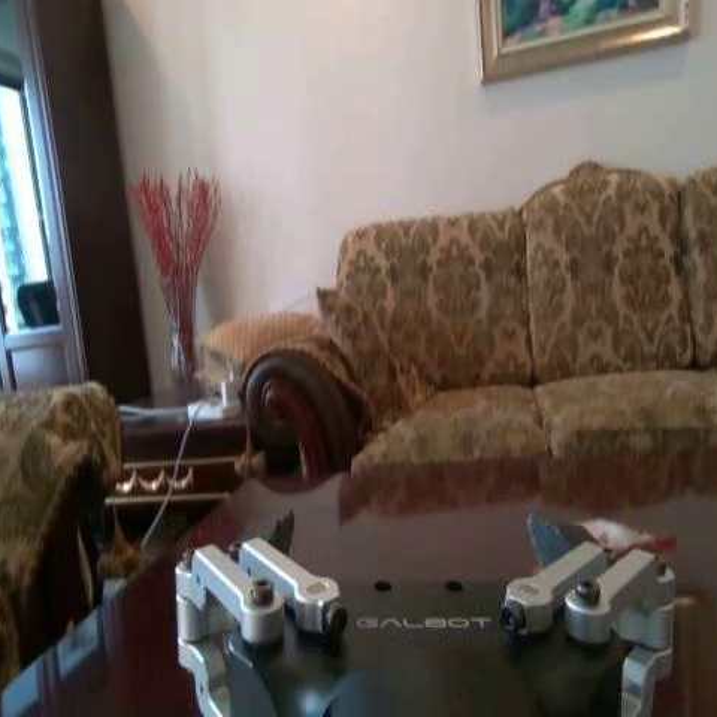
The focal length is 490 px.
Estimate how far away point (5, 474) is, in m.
0.93
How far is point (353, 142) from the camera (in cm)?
216.4
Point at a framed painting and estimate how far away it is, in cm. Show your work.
Pixel: (529, 36)
Edge pixels: (481, 41), (678, 41)
Span in pixels = 678 − 481 = 197 px
Physical span ≈ 74.2 cm
Depth = focal length × physical span / span in pixels = 490 × 74.2 / 197 = 184.6 cm
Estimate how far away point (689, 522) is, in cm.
57.8
